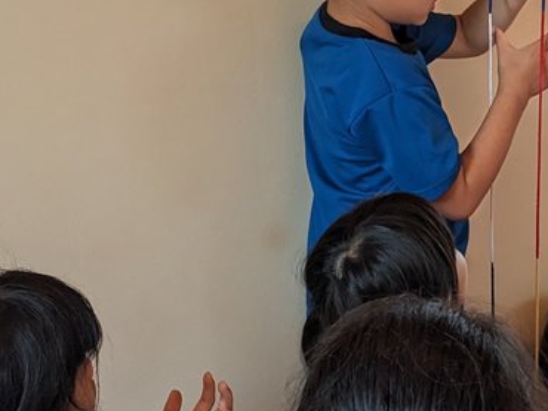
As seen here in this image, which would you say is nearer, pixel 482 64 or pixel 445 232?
pixel 445 232

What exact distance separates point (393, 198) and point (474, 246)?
450 mm

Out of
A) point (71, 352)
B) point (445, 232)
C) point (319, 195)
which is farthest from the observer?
point (319, 195)

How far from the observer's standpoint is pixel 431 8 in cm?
153

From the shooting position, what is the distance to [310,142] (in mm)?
1567

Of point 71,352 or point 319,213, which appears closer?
point 71,352

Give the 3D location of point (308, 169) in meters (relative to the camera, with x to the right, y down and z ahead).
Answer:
(0.05, -0.05, 1.58)

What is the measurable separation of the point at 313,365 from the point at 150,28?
0.67 meters

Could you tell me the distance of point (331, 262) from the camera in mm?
1320

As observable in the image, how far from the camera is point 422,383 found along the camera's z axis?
901 mm

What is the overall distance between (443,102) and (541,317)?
38cm

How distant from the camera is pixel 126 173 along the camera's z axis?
1.53 metres

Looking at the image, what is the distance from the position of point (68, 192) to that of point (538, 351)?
2.52ft

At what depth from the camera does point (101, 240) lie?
153 cm

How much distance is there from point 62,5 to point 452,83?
1.88 ft

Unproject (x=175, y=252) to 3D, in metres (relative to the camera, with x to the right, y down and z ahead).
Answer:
(-0.12, 0.06, 1.57)

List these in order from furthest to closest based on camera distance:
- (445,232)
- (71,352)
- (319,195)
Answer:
(319,195) > (445,232) > (71,352)

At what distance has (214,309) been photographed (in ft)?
5.28

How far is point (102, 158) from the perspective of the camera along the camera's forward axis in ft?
4.97

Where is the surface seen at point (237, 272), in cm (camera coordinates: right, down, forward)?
(-5, 9, 162)

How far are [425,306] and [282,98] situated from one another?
2.22 ft

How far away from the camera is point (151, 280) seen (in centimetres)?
156

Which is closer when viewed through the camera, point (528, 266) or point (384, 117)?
point (384, 117)
